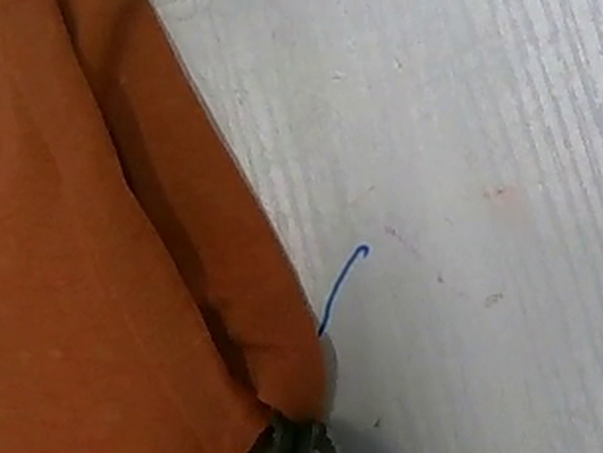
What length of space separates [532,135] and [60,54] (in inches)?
3.41

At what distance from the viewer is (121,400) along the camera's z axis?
14.6cm

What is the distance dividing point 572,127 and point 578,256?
2.3cm

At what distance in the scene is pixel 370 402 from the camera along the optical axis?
14.5 centimetres

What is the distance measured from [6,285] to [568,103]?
109 mm

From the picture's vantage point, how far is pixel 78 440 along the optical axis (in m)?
0.148

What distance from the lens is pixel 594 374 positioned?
138 millimetres

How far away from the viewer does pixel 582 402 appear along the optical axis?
0.454ft

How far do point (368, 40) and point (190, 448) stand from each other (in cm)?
8.3

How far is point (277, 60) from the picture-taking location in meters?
0.146

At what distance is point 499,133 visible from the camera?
0.459ft

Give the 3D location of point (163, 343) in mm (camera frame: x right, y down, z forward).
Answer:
(-26, 22, 143)

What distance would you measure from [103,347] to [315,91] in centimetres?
6.2

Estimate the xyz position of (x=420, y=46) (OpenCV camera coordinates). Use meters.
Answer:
(0.022, -0.032, 0.142)

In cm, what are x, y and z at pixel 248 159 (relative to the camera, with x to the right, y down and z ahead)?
(-1.0, -1.2, 14.8)

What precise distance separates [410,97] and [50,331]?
0.080 m

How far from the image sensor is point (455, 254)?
142 millimetres

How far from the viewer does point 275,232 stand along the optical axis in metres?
0.147
